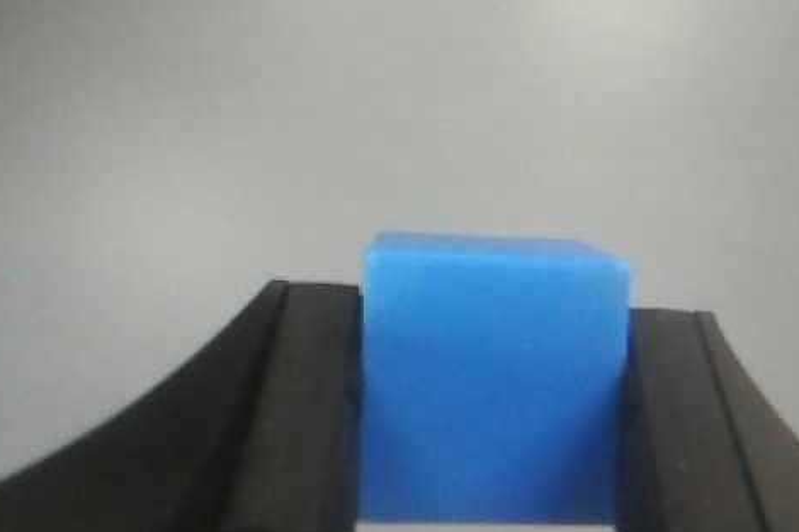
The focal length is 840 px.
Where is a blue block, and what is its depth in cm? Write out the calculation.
Location: (498, 337)
Opposite edges: (366, 376), (621, 381)
Size in the image = √((621 - 366)² + (381 - 376)²) = 255 px
Actual size ≈ 3.5 cm
Distance = focal length · actual size / size in the image = 840 · 3.5 / 255 = 11.5 cm
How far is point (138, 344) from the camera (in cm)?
108.1
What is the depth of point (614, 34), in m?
1.807
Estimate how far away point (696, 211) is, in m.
1.510
